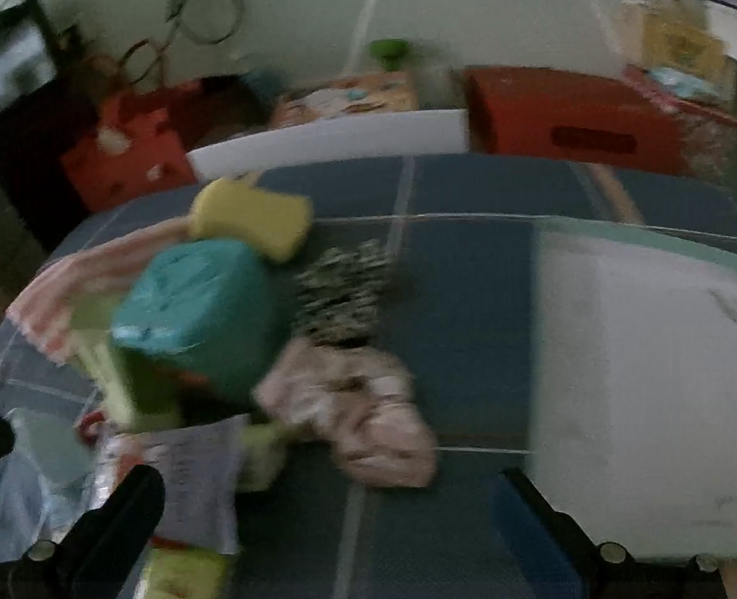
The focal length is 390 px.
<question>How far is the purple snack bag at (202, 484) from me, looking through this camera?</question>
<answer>Measured from the camera, the purple snack bag at (202, 484) is 13.9cm away.</answer>
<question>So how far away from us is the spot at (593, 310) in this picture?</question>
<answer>From the viewpoint of this photo, the spot at (593, 310) is 23.6cm away.</answer>
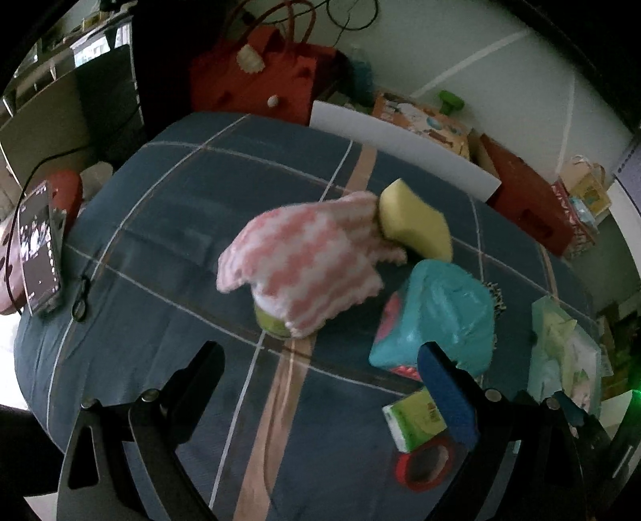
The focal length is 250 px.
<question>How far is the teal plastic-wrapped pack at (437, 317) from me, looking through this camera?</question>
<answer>Measured from the camera, the teal plastic-wrapped pack at (437, 317) is 14.3cm away.</answer>
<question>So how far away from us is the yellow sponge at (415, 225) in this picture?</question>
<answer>From the viewpoint of this photo, the yellow sponge at (415, 225) is 22.1cm away.</answer>
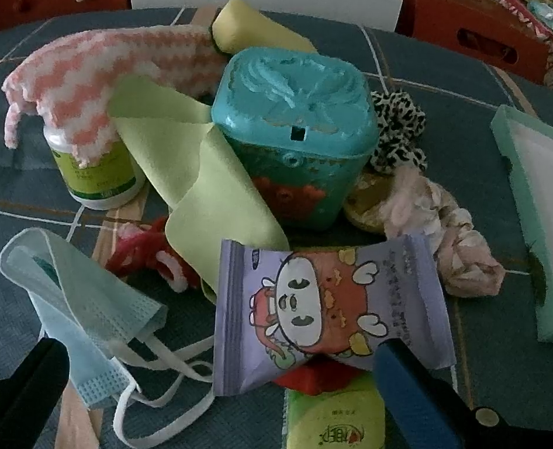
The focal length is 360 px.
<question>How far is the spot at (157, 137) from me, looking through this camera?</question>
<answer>Measured from the camera, the spot at (157, 137) is 15.9cm away.</answer>
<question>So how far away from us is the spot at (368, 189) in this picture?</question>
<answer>From the viewpoint of this photo, the spot at (368, 189) is 22.5cm away.</answer>
